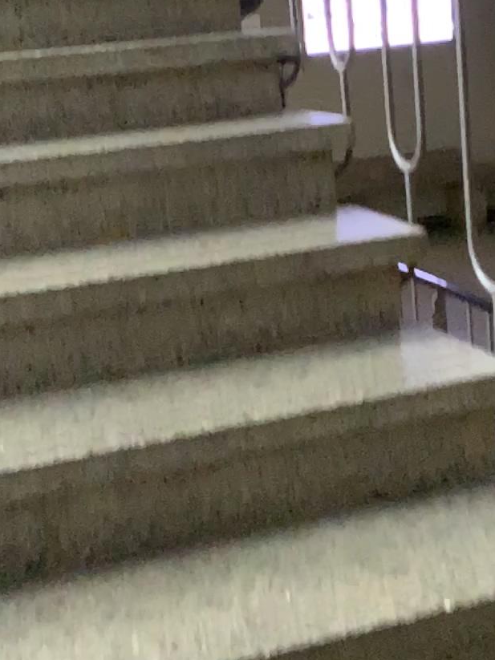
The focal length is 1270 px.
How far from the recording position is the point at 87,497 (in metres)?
1.60

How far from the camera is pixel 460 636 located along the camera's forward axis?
4.72 feet

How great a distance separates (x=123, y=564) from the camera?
1649 millimetres

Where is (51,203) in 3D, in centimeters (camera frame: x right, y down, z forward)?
(-32, -21, 212)

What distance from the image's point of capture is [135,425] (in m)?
1.73

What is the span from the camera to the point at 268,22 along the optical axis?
2509 millimetres

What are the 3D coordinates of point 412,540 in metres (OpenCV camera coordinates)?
(0.22, 0.27, 1.66)

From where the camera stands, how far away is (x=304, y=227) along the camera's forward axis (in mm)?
2132

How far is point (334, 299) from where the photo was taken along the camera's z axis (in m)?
1.94

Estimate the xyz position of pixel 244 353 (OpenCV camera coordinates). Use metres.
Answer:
(0.00, 0.04, 1.93)

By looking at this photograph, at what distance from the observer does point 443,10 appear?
6.36ft

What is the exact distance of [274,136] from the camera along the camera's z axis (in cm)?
219
